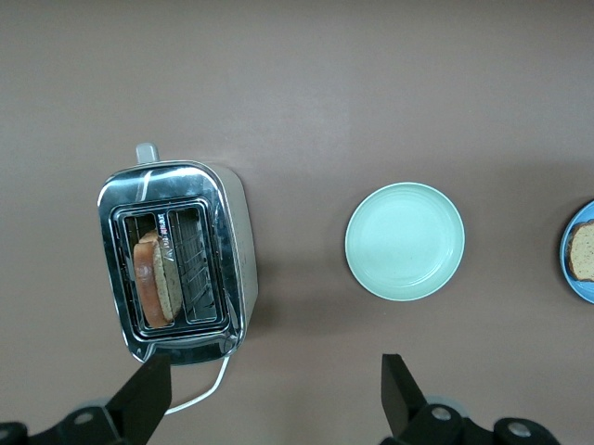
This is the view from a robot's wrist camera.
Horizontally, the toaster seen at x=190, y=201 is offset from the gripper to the left.
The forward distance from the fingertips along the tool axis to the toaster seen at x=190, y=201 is 25.3 cm.
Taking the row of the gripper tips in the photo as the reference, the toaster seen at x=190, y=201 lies above it.
